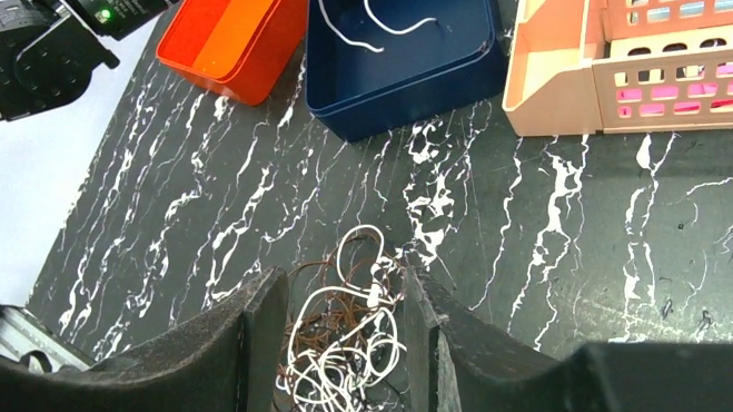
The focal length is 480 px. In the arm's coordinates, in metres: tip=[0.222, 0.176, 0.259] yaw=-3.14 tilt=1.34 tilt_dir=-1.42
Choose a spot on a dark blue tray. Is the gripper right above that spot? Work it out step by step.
Dark blue tray: at (437, 70)
Where the gripper would land: (530, 365)
Gap right in the picture: about -0.028 m
Gap up in the picture: about 0.232 m
Picture right, in the arm's axes = (cos(yaw), sin(yaw)) = (cos(-3.14), sin(-3.14)) = (-1.000, -0.002)
Picture up, in the arm's axes = (-sin(yaw), cos(yaw)) = (0.002, -1.000)
Move = gap right * picture right + gap up * picture up = -0.028 * (-1.000, -0.002) + 0.232 * (0.002, -1.000) = (0.028, -0.232) m
New position = tip + move = (0.222, 0.176) + (0.028, -0.232) = (0.250, -0.056) m
Distance to move = sqrt(0.028^2 + (-0.232)^2) = 0.234 m
Lined up (within 0.02 m)? 0.234 >= 0.02, so no
